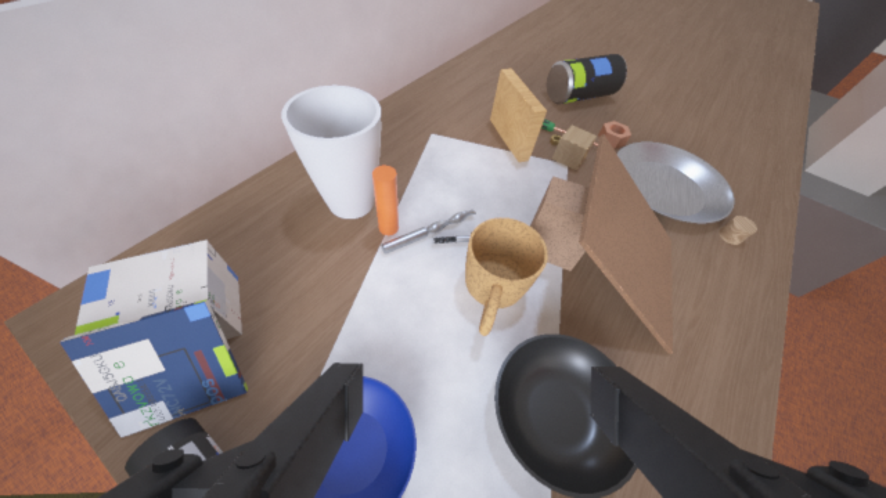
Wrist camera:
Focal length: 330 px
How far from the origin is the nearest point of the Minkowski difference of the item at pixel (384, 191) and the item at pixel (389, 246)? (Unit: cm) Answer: 1.2
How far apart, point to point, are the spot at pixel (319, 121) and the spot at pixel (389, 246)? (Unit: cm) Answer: 15.4
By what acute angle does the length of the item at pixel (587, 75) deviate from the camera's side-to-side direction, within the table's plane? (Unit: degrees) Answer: 22
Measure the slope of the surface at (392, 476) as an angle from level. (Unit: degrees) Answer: 41
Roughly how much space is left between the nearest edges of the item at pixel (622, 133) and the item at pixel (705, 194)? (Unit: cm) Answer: 1.5
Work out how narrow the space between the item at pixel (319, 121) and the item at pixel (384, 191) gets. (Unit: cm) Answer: 1.0
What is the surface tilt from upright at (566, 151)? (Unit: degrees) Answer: 0
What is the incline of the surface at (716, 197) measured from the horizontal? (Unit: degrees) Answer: 32
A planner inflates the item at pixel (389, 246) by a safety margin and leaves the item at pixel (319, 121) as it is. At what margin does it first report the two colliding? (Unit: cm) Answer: 5.3
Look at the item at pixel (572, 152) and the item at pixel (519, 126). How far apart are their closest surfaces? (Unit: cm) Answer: 3.7
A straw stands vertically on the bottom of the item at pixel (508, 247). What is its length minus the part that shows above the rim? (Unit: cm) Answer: 5.6
